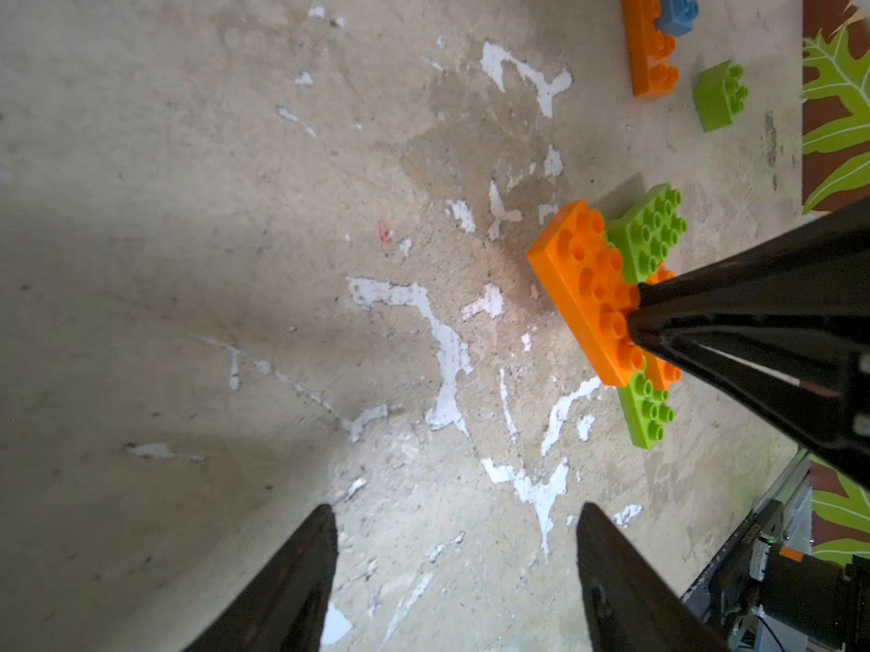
the small orange studded brick at (x=577, y=265) major axis length (inches): 2.6
range to the small orange studded brick at (x=577, y=265) (inches): 5.2
